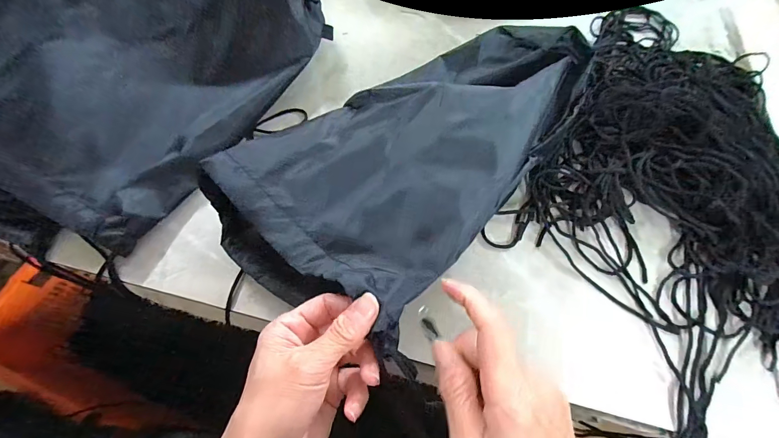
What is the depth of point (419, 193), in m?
0.311
